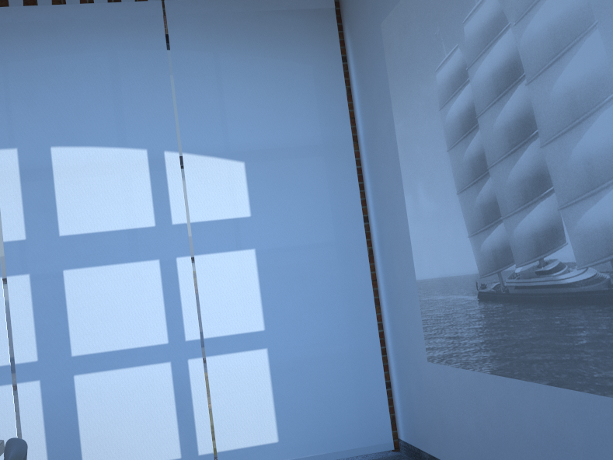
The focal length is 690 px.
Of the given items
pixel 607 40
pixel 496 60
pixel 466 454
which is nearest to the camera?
pixel 607 40

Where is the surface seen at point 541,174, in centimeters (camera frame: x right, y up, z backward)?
(107, 25, -319)

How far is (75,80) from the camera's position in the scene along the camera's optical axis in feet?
16.6

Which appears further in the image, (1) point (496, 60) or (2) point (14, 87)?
(2) point (14, 87)

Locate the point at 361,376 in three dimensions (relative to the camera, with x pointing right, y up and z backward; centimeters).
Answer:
(42, -113, -531)

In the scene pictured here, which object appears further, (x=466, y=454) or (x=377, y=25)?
(x=377, y=25)

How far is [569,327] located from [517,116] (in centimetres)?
101

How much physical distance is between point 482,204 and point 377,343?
1.96 meters

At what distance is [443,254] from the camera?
428 cm

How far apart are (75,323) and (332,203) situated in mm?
2133

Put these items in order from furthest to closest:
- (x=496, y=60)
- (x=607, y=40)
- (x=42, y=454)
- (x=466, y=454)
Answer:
1. (x=42, y=454)
2. (x=466, y=454)
3. (x=496, y=60)
4. (x=607, y=40)

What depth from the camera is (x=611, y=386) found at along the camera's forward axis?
2865 mm

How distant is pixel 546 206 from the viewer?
3177 millimetres

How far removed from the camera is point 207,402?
18.2 feet

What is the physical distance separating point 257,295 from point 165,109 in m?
1.57

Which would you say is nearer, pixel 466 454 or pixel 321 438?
pixel 466 454

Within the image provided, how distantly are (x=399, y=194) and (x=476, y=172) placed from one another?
1121mm

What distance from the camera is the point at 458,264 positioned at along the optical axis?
4.09 meters

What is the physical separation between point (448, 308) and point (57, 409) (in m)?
2.79

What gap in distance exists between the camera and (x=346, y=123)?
551 centimetres

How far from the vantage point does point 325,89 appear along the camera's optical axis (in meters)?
5.50

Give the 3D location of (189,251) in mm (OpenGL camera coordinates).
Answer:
(-872, -160, -5112)

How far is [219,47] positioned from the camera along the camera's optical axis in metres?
5.34
